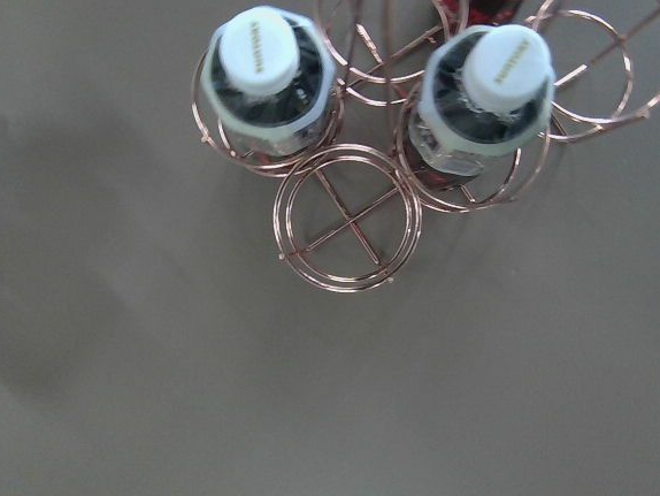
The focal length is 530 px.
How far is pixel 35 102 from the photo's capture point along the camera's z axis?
1.369 feet

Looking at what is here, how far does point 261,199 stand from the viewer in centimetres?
41.3

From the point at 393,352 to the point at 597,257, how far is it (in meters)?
0.169

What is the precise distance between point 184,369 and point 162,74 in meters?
0.230

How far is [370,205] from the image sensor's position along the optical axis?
406 millimetres

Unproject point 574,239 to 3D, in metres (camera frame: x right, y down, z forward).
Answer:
(0.184, -0.006, 0.400)

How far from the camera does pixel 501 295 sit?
0.406 m

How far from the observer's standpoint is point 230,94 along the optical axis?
270 mm

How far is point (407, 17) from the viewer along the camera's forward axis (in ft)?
1.298

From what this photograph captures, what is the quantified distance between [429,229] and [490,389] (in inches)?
5.20

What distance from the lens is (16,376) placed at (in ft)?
1.425

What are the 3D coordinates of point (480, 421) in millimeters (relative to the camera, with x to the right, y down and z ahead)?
(116, 134, 414)

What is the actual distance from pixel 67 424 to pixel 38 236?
0.152m

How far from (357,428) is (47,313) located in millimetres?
262

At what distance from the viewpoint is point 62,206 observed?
0.422 meters

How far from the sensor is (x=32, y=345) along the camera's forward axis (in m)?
0.432

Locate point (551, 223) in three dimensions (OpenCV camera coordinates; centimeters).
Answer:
(16.7, -1.8, 40.0)

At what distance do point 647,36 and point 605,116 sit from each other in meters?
0.066

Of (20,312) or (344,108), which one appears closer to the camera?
(344,108)

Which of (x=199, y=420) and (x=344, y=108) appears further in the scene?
(x=199, y=420)
